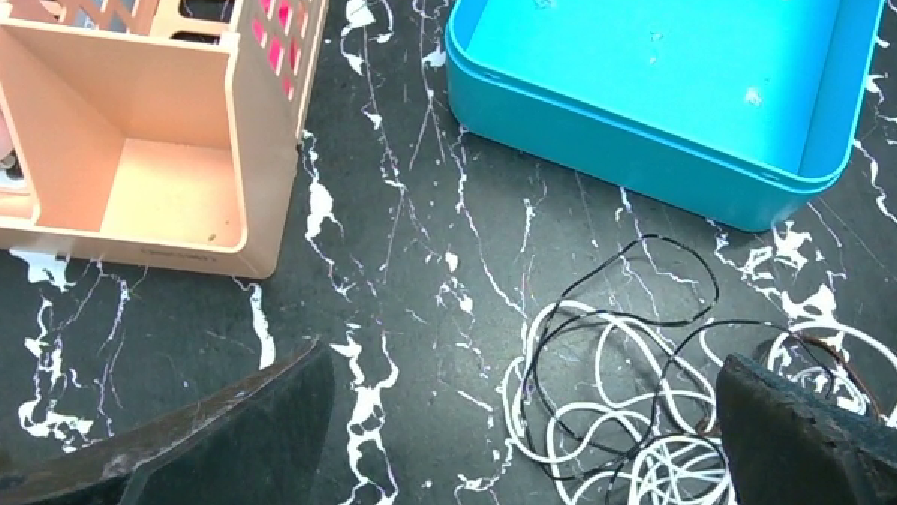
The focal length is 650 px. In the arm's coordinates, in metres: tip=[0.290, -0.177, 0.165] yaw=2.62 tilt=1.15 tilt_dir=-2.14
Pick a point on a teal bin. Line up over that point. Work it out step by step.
Teal bin: at (659, 38)
Where the gripper would land: (491, 412)
Error right in the picture ≈ 0.087 m
Error up in the picture ≈ 0.198 m
Picture right, in the arm's axes = (cos(yaw), sin(yaw)) = (cos(2.62), sin(2.62)) = (-0.867, 0.498)
Picture up, in the arm's axes = (-sin(yaw), cos(yaw)) = (-0.498, -0.867)
Move = error right × picture right + error up × picture up = 0.087 × (-0.867, 0.498) + 0.198 × (-0.498, -0.867) = (-0.174, -0.128) m
New position = tip + move = (0.290, -0.177) + (-0.174, -0.128) = (0.116, -0.305) m
Length of the move = √((-0.174)² + (-0.128)²) = 0.216 m
Lined up to begin with (within 0.02 m)? 0.216 ≥ 0.02, so no
